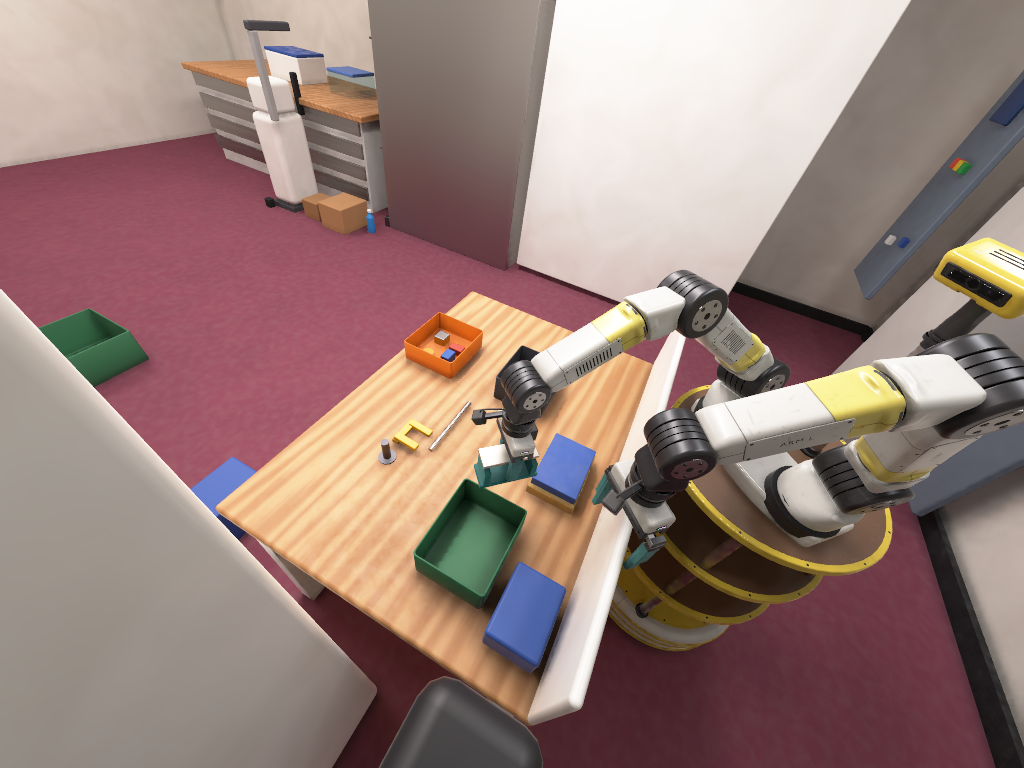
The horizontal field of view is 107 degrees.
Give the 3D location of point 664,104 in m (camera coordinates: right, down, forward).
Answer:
(0.896, -1.643, 2.238)

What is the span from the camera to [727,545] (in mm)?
944

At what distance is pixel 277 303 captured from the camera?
2623mm

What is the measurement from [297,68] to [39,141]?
2539mm

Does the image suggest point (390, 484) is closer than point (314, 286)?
Yes

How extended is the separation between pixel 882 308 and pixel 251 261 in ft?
16.948

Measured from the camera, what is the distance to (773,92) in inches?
79.02

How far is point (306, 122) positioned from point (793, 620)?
4935 millimetres

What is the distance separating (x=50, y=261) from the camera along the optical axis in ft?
8.587

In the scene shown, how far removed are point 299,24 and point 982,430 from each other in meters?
5.965

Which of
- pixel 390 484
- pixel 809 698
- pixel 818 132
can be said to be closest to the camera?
pixel 390 484

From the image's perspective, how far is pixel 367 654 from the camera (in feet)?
4.424

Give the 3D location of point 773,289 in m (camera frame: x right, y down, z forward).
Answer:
(2.413, -0.872, 3.513)

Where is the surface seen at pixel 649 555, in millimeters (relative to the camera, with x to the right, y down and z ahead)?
(218, 272, 603)

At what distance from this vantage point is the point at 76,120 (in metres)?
3.722

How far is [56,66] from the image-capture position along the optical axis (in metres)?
3.484

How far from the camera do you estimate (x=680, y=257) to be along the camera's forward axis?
2.703 metres

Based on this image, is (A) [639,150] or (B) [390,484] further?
(A) [639,150]

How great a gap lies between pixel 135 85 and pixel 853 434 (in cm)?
643.9

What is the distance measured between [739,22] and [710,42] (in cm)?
13.5

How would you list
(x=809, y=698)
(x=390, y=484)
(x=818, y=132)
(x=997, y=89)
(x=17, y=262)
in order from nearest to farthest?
(x=390, y=484)
(x=809, y=698)
(x=818, y=132)
(x=997, y=89)
(x=17, y=262)

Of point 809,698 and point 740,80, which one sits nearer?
point 809,698

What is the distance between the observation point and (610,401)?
1.367 metres
